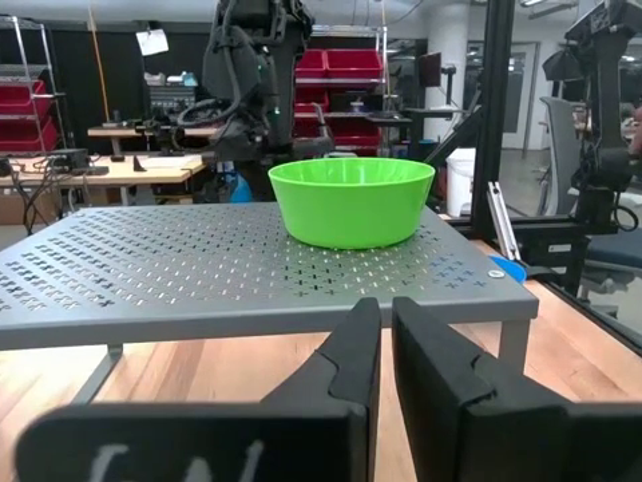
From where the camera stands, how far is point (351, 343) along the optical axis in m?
0.078

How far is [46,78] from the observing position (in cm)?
442.1

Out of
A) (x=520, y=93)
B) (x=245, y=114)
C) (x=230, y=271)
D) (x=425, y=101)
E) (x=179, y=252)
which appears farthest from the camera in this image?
(x=520, y=93)

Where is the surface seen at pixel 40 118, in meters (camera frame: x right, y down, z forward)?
(-2.368, -1.038, 3.811)

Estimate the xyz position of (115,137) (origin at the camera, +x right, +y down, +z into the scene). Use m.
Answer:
(-1.670, -0.847, 3.645)

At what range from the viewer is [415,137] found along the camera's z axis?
3464 millimetres

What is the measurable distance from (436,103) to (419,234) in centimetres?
354.4

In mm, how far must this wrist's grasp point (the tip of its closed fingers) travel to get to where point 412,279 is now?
134

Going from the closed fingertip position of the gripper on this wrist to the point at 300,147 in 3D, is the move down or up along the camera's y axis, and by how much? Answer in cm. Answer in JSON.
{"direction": "up", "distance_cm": 13.4}

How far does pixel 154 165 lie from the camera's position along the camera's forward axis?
2142mm

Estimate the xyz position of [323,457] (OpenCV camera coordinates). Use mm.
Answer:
(0, 17, 34)

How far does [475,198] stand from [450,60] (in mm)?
3648

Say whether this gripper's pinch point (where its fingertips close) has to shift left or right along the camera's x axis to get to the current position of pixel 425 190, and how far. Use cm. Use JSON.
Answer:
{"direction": "right", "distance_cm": 5.4}

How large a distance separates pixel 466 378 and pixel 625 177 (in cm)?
89.6

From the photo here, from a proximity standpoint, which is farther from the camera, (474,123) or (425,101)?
(425,101)

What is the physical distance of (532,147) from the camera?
12.966 feet

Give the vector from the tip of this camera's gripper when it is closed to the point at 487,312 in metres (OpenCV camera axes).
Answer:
(0.066, 0.016, 0.102)

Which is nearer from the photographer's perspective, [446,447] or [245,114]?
[446,447]

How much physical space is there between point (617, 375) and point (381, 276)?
0.307 m

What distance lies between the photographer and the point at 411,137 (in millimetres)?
3486

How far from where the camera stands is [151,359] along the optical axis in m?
0.448

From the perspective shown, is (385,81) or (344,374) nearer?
(344,374)

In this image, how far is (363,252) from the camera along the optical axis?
0.926 feet

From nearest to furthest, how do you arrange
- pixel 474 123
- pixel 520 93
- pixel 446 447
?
pixel 446 447, pixel 474 123, pixel 520 93

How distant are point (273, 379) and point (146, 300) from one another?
21.9 cm

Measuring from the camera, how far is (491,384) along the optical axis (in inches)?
2.44

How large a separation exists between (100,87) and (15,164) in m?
2.722
